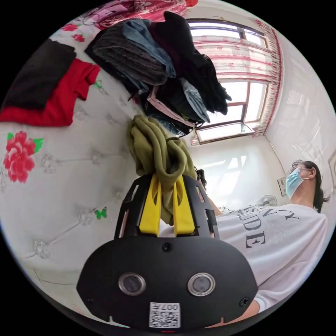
How far off is point (97, 95) from whoever took this picture? Round it.
It's 0.2 m away.
Is it the case that point (238, 102) is closer to the camera than point (205, 86)? (yes/no)
No
What is the distance between the camera and point (215, 168)? Round it.
About 2.4 m from the camera.
What's the distance to point (207, 164) from the camera position? Round it.
Its depth is about 2.5 m.
Which is further into the scene, point (180, 131) or point (204, 149)?
point (204, 149)
